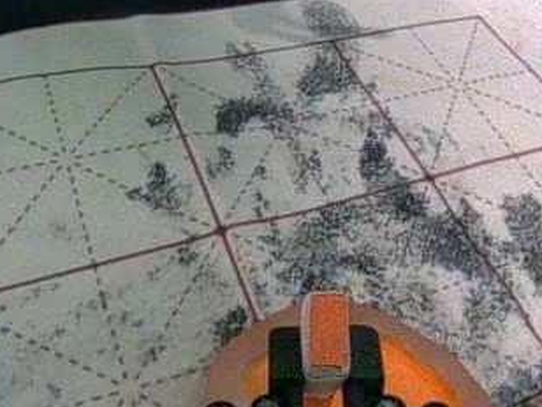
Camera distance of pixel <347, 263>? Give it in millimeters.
275 millimeters.

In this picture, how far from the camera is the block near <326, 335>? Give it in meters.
0.147 meters.

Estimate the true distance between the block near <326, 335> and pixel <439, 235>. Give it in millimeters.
154 millimeters.

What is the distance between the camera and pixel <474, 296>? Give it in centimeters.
27.2 centimeters.

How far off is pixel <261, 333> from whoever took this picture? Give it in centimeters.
23.6 centimeters.

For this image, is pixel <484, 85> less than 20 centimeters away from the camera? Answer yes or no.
No.

